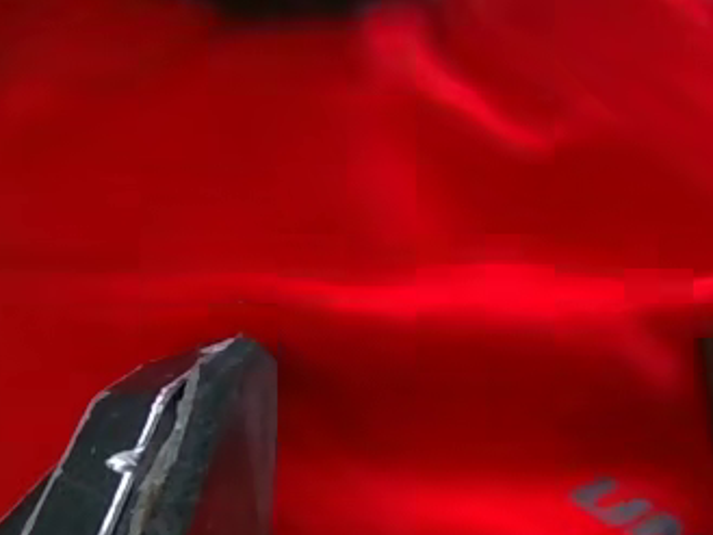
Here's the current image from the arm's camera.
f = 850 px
distance camera to the spot at pixel (629, 423) (centimeters): 9.6
distance camera to the spot at pixel (521, 100) (centimeters): 11.8
distance camera to the spot at pixel (464, 68) (centimeters): 12.5
distance camera to the spot at pixel (369, 224) (centimeters): 11.2
distance camera to the spot at pixel (454, 514) (centimeters): 9.3
distance camera to the spot at pixel (640, 336) (centimeters): 9.6
the spot at pixel (523, 159) distance from lens (centimeters): 11.2
the spot at pixel (464, 68) → the spot at pixel (640, 336) length (centimeters): 5.0
